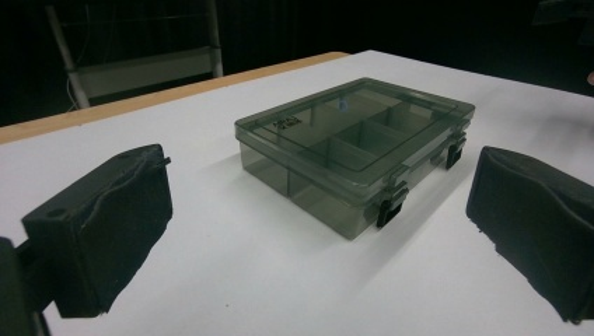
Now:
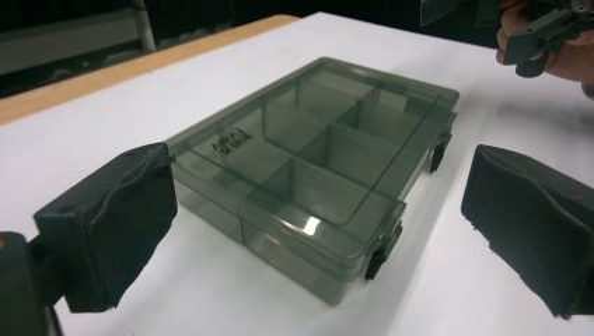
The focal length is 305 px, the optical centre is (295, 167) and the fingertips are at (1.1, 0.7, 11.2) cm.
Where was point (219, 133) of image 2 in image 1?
[278, 117]
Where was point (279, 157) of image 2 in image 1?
[321, 135]
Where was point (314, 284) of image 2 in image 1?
[338, 225]
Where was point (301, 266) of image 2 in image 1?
[329, 206]
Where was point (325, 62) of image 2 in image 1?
[365, 81]
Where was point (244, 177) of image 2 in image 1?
[294, 141]
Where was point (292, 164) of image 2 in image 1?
[329, 140]
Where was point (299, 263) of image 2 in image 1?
[327, 204]
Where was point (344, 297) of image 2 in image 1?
[359, 235]
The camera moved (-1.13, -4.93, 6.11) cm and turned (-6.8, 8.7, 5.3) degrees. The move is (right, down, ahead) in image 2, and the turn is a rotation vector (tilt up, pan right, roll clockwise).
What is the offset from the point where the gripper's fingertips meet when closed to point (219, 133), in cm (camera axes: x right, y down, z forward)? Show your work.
Same point in image 1: (278, 117)
Lens distortion: small
Corrected for the turn = (278, 117) rotated by (6.8, -8.7, -5.3) degrees = (223, 81)
Shift in y = 81 - 133 = -52 px
Pixels from centre = 81 - 167 = -86 px
Depth = (focal length × move down - pixels from centre × move ahead) / shift = (305 × (-4.93) - (-86) × 6.11) / (-52) = (-1503.65 - (-525.46)) / (-52) = -978.19 / (-52) = 18.8 cm
Right of the camera = (x - centre x) × depth / focal length = (219 - 295) × 18.8 / 305 = -4.7 cm
Down from the camera = (y - centre y) × depth / focal length = (133 - 167) × 18.8 / 305 = -2.1 cm
From the fingertips = (right, down, depth) - fingertips = (-4.7, -2.1, 18.8) - (1.1, 0.7, 11.2) = (-5.8, -2.8, 7.6) cm
Is that point where the fingertips would close? no
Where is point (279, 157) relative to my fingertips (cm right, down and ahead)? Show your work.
Same point in image 1: (321, 135)
Lens distortion: small
Corrected for the turn = (321, 135) rotated by (6.8, -8.7, -5.3) degrees = (270, 98)
Shift in y = 98 - 157 = -59 px
Pixels from centre = 98 - 167 = -69 px
Depth = (focal length × move down - pixels from centre × move ahead) / shift = (305 × (-4.93) - (-69) × 6.11) / (-59) = (-1503.65 - (-421.59)) / (-59) = -1082.06 / (-59) = 18.3 cm
Right of the camera = (x - centre x) × depth / focal length = (279 - 295) × 18.3 / 305 = -1.0 cm
Down from the camera = (y - centre y) × depth / focal length = (157 - 167) × 18.3 / 305 = -0.6 cm
From the fingertips = (right, down, depth) - fingertips = (-1.0, -0.6, 18.3) - (1.1, 0.7, 11.2) = (-2.1, -1.3, 7.1) cm
Is that point where the fingertips would close? no
